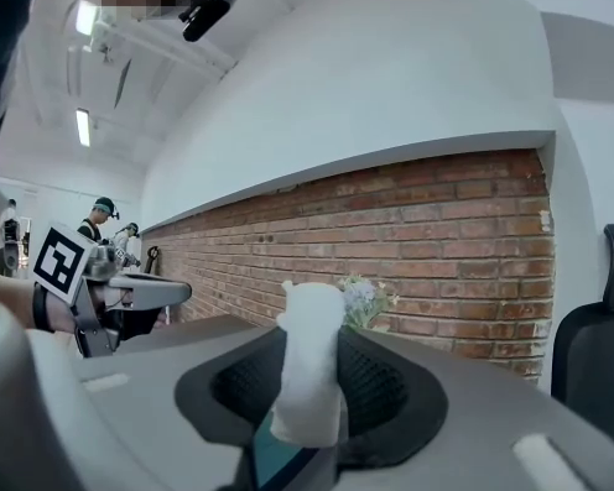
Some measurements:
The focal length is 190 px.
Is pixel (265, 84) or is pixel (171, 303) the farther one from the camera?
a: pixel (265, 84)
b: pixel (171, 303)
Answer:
a
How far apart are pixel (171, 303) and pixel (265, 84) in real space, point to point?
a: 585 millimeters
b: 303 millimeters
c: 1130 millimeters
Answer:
c
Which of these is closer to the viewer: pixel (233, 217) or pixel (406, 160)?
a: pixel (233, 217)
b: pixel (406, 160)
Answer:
b
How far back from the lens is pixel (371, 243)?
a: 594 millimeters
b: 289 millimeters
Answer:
a
